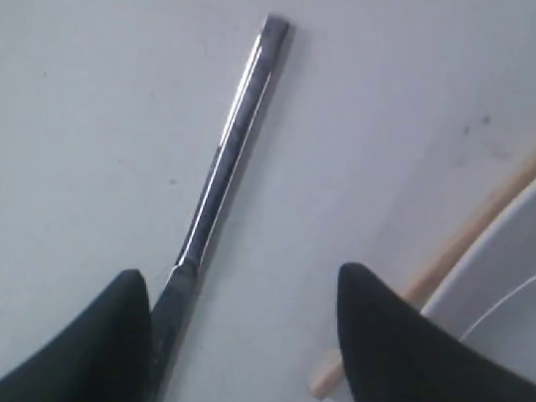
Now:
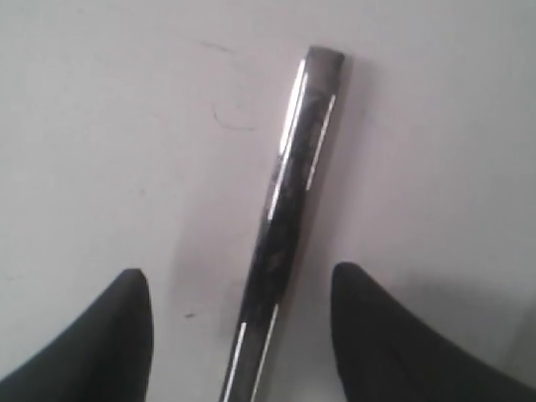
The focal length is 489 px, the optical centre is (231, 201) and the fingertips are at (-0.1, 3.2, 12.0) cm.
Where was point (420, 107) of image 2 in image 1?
[336, 71]
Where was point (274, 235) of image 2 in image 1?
[225, 155]
